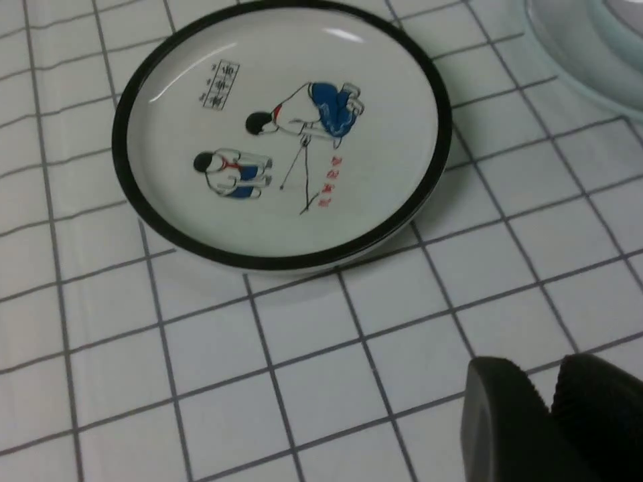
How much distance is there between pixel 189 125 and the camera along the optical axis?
350 mm

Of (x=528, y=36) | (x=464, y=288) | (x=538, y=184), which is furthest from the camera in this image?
(x=528, y=36)

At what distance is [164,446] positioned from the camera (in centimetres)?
27.2

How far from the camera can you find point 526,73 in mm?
376

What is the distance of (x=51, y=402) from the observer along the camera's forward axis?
0.925 ft

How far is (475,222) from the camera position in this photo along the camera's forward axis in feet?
1.074

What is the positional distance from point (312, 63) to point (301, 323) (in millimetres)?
165

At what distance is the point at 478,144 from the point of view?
35.2 cm

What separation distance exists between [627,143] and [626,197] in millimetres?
37

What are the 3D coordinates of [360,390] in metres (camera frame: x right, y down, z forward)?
(0.018, 0.070, 0.285)

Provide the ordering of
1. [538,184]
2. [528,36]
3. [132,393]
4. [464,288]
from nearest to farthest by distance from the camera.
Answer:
[132,393] → [464,288] → [538,184] → [528,36]

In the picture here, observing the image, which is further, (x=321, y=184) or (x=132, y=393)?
(x=321, y=184)

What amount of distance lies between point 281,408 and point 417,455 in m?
0.065

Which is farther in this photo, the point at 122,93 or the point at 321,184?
the point at 122,93

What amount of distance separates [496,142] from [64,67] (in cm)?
27.2

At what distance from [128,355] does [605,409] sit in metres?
0.239

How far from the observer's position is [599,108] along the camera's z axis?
1.191ft

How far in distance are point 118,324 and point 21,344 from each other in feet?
0.159

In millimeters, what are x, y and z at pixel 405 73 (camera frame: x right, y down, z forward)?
(48, -97, 354)

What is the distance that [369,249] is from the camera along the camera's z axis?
29.8 cm

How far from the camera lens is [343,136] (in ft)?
1.140

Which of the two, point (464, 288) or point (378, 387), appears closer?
point (378, 387)

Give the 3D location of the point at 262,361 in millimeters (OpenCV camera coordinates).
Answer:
(-28, 58, 291)
